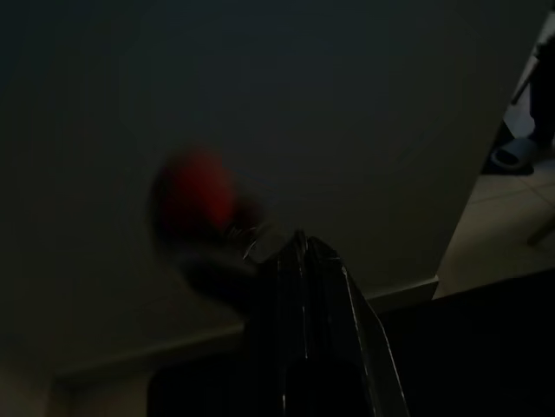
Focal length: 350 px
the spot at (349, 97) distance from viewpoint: 18.0 inches
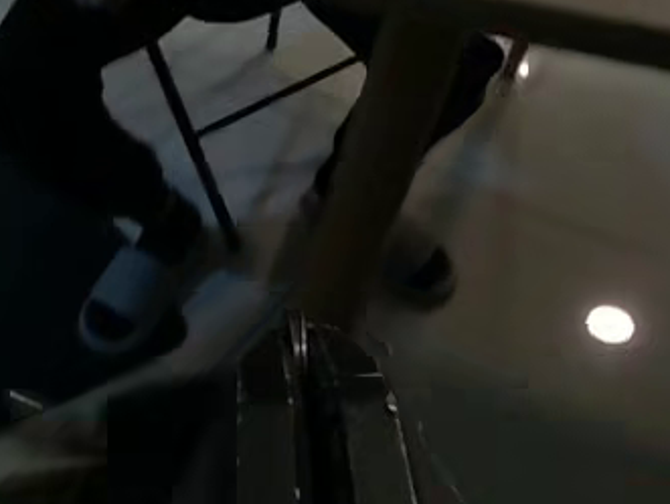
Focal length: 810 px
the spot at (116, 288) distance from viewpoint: 39.1 inches
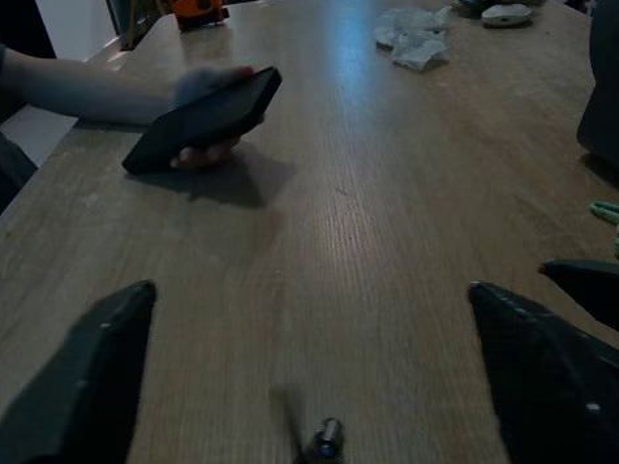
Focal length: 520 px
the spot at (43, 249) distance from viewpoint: 15.0 inches
